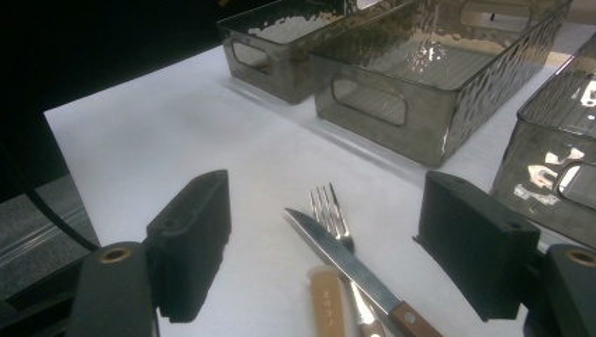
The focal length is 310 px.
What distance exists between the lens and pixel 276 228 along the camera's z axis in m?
0.242

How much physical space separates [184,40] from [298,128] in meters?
1.101

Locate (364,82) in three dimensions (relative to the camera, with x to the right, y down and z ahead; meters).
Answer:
(0.059, -0.076, 0.266)

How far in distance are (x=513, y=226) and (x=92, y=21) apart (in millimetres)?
1360

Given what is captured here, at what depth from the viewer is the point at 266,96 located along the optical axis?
1.328ft

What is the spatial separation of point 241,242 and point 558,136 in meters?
0.216

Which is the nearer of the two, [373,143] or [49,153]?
[373,143]

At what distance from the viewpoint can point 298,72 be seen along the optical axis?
1.163ft

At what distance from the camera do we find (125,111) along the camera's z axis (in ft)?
1.385

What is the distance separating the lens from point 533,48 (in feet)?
0.997

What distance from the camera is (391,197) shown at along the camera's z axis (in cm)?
25.1

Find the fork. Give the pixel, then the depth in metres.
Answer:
(332, 211), 0.248 metres

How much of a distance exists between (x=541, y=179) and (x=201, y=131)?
321 mm

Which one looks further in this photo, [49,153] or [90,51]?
[49,153]

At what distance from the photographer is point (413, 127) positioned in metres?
0.254

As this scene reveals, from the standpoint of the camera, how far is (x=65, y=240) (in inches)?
44.25

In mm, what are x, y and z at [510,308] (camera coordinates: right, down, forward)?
(52, 34, 73)

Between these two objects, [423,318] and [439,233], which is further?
[423,318]
